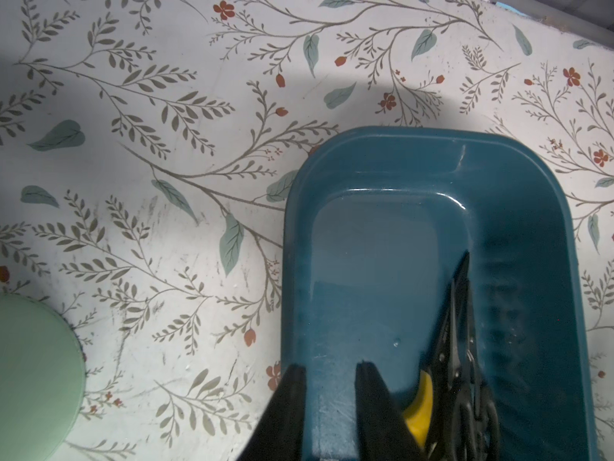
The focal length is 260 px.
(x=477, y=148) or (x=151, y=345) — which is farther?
(x=151, y=345)

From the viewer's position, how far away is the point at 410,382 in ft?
0.602

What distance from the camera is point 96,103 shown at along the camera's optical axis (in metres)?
0.191

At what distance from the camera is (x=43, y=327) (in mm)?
166

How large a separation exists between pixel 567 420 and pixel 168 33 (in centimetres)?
35.1

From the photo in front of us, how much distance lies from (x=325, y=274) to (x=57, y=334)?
16.7cm

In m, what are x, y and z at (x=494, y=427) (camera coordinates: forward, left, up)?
(0.173, -0.133, -0.130)

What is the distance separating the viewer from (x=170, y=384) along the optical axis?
0.578ft

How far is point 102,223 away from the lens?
0.183m

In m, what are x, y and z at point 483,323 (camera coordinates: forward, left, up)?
(0.189, -0.136, -0.067)

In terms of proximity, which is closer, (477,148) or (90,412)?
(477,148)

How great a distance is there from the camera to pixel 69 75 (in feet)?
0.628

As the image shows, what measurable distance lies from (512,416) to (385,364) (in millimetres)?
92

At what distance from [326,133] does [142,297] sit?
16.8 cm

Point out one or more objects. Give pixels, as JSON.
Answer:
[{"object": "pale green cup", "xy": [10, 379]}]

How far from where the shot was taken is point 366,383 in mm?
80

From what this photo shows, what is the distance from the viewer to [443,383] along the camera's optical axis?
0.173 m
